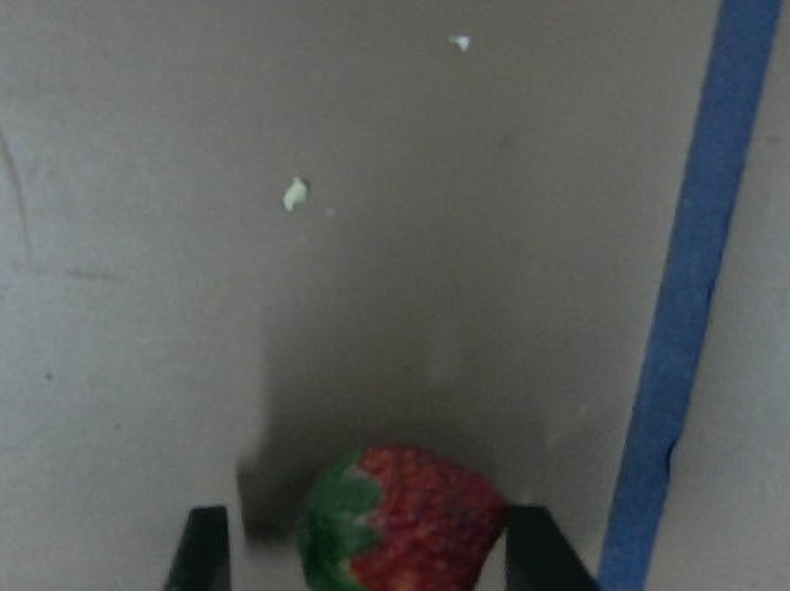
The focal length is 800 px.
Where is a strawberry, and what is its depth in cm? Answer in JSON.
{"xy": [400, 531], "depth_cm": 12.9}
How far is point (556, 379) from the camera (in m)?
0.153
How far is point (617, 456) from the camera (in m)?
0.157
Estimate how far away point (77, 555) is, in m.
0.166
